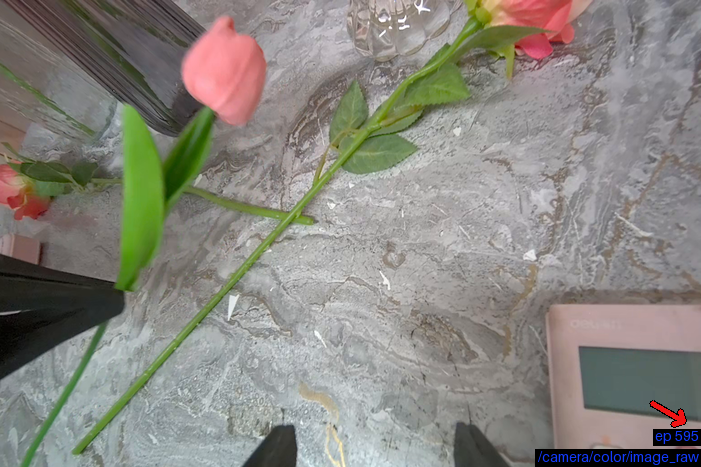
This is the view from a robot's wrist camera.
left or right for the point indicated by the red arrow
right
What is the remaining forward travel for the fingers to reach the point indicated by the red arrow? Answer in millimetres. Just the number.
15
